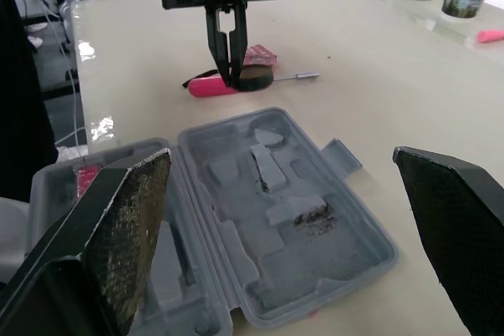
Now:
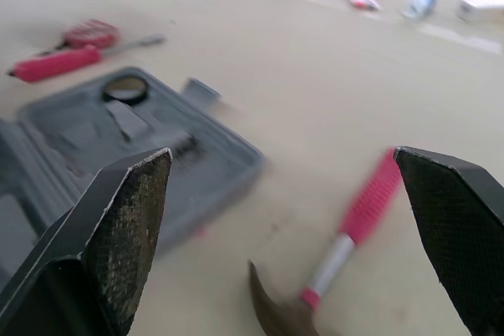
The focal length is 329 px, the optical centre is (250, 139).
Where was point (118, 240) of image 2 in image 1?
on the gripper
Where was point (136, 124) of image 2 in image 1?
[275, 173]
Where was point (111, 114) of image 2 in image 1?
[253, 156]
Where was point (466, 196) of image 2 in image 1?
on the gripper
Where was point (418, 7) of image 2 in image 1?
out of view
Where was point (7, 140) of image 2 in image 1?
[170, 159]
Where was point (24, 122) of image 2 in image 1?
[182, 146]
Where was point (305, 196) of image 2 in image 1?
[434, 316]
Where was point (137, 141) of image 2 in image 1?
[273, 192]
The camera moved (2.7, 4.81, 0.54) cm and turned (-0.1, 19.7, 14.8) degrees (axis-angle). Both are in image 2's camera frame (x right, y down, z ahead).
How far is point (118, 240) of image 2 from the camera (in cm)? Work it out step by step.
Match in image 1: it moves with the camera, so can't triangulate
Depth ≈ 6.5 cm
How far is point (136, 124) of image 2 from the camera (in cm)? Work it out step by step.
Match in image 1: (275, 173)
Lens distortion: small
With the camera's turn undone = (275, 173) rotated by (0.1, -19.7, -14.8) degrees = (169, 181)
Parallax in y = 181 − 124 = 57 px
Pixels from centre = 181 − 139 = 42 px
Depth = (focal length × move down − pixels from centre × move ahead) / parallax = (329 × 4.81 − 42 × 0.54) / 57 = (1582.49 − 22.68) / 57 = 1559.81 / 57 = 27.4 cm
